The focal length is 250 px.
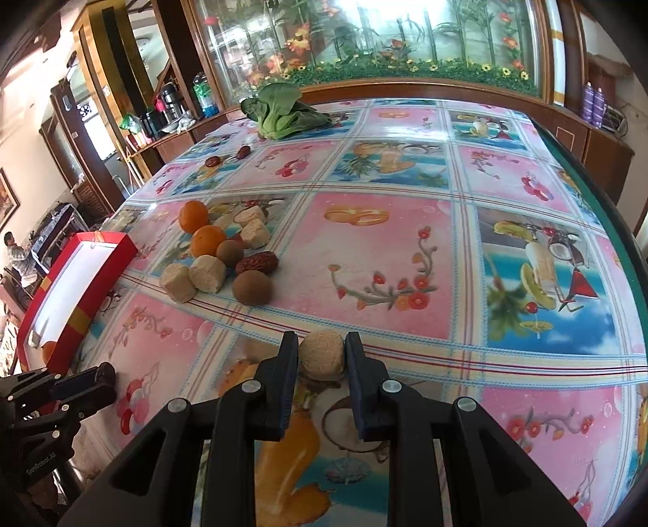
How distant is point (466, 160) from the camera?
23.5 cm

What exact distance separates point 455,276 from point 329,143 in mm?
274

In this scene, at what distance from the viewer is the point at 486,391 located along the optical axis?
3.72 inches

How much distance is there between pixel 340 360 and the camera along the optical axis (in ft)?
0.357

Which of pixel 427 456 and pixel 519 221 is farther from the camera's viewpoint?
pixel 519 221

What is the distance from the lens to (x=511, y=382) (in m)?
0.092

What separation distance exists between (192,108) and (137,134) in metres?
0.601

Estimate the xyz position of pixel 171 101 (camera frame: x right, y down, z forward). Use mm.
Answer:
(-1106, -1271, 1261)

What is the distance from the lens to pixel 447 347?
116 mm

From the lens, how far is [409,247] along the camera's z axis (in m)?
0.167

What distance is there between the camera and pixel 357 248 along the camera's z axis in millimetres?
177

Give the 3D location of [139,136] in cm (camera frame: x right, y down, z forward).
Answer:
(-141.1, -107.4, 132.9)

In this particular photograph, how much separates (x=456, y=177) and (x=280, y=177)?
0.198 meters

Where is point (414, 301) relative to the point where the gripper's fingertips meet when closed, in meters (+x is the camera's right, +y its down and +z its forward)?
(0.054, -0.020, 0.010)

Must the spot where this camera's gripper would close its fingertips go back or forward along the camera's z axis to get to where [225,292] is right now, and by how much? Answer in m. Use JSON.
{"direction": "forward", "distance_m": 0.048}

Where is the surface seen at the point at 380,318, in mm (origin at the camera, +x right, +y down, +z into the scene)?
(34, 25, 138)

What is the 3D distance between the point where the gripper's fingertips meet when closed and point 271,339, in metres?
0.034

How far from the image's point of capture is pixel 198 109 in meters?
1.200

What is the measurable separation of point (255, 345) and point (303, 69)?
138.8 centimetres

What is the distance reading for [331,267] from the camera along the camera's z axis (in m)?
0.170

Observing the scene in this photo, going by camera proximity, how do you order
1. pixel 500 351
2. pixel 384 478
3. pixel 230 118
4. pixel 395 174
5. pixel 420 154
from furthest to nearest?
pixel 230 118 > pixel 420 154 > pixel 395 174 > pixel 500 351 > pixel 384 478

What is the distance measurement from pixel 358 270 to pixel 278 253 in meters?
0.065

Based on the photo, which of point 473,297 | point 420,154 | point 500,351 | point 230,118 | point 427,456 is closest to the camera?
point 427,456

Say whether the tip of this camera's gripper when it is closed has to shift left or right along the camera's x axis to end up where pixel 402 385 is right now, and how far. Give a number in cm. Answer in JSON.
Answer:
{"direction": "right", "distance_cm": 2.6}

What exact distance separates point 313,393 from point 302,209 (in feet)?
0.523

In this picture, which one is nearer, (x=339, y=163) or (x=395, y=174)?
(x=395, y=174)
